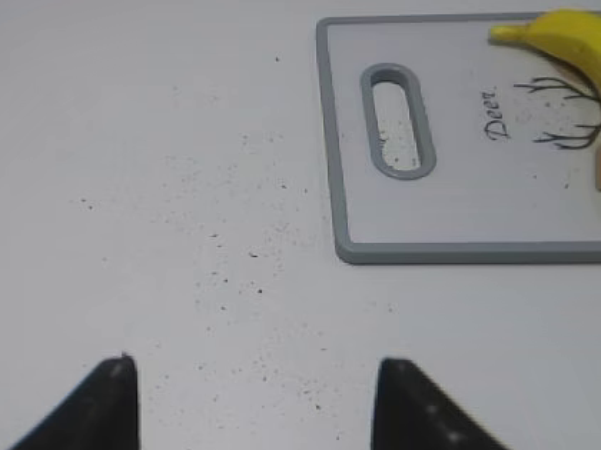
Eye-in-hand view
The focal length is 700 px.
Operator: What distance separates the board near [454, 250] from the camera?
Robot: 16.2 inches
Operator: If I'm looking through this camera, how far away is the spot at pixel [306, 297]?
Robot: 15.6 inches
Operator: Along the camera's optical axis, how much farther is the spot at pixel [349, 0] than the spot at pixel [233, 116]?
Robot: 3.4 inches
